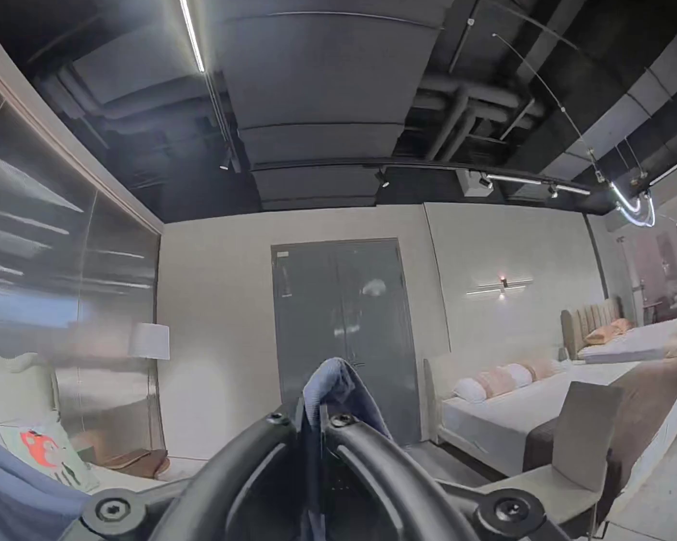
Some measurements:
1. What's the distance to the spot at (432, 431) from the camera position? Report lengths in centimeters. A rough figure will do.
252 centimeters
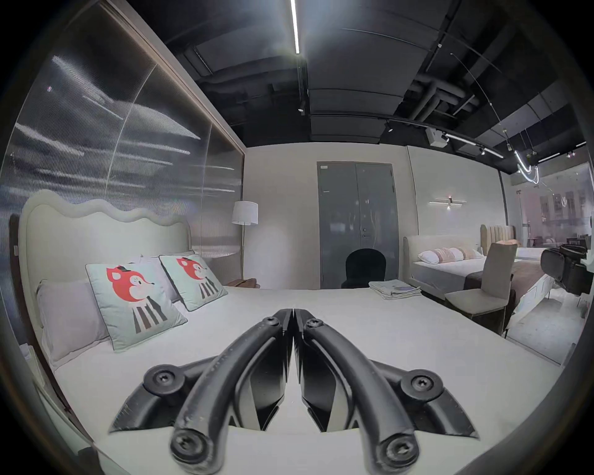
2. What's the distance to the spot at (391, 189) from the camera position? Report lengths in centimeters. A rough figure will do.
290 centimeters
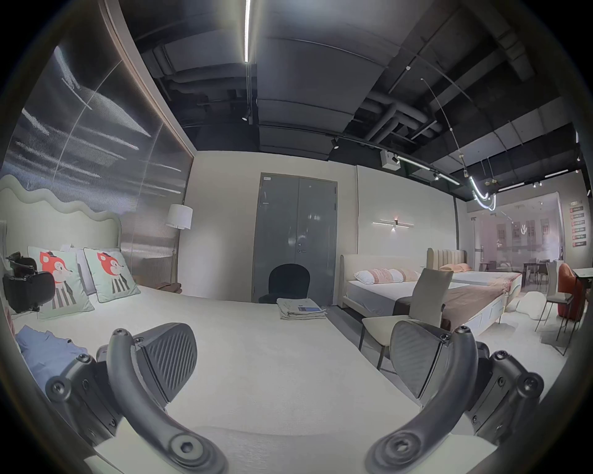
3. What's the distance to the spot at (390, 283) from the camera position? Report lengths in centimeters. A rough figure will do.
254 centimeters
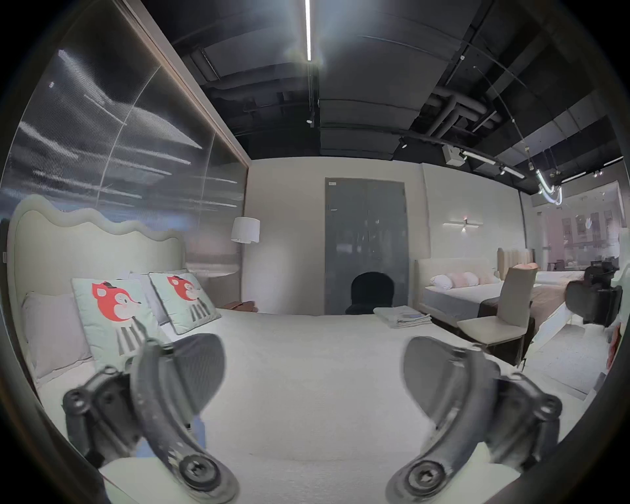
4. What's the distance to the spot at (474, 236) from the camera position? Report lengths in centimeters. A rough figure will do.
289 centimeters
